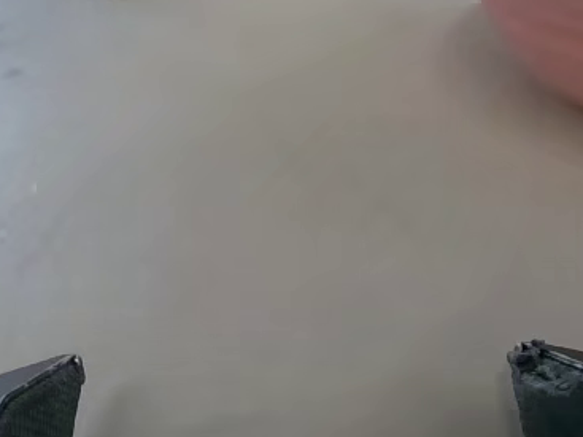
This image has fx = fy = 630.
Operator: Estimate, in the real 3D scene, the distance from pixel (542, 107) to pixel (7, 406). Use millimetres. Format: JSON
Robot: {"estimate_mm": 156}
Operator: How far is pixel (542, 107) from where the picture was taken? Use millimetres. Format: JSON
Robot: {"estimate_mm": 178}
Operator: Give the depth of pixel (370, 423) relative to the camera. Use millimetres. Format: JSON
Robot: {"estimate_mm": 108}
Operator: What is the true 3D distance from pixel (251, 247) to pixel (226, 326)? Use millimetres. Format: JSON
Robot: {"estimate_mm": 25}
